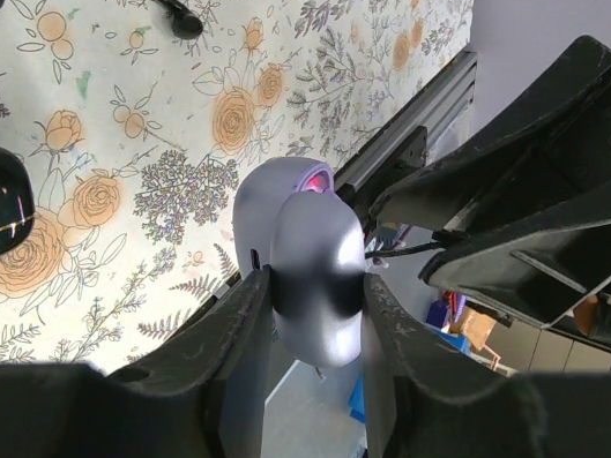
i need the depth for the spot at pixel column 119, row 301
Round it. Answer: 0.28 m.
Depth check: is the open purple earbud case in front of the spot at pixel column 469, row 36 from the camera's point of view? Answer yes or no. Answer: Yes.
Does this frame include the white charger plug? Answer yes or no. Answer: No.
